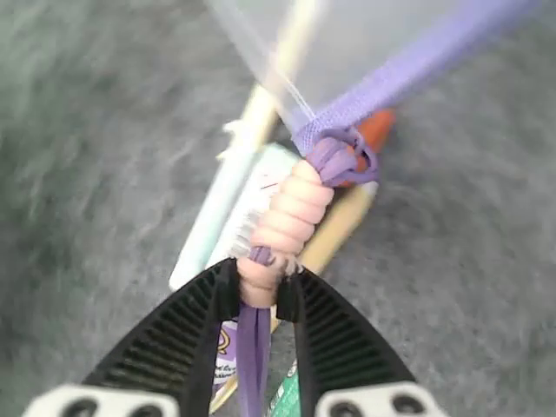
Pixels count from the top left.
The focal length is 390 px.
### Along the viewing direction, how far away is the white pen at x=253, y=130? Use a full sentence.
The white pen at x=253, y=130 is at a depth of 16.8 centimetres.

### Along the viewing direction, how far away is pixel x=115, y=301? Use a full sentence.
Pixel x=115, y=301 is at a depth of 18.1 centimetres.

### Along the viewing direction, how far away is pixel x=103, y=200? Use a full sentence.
Pixel x=103, y=200 is at a depth of 17.8 centimetres.

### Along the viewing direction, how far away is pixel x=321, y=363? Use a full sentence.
Pixel x=321, y=363 is at a depth of 8.7 centimetres.

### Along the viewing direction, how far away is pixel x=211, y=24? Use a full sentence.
Pixel x=211, y=24 is at a depth of 17.3 centimetres.

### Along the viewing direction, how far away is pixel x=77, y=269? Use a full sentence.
Pixel x=77, y=269 is at a depth of 18.0 centimetres.

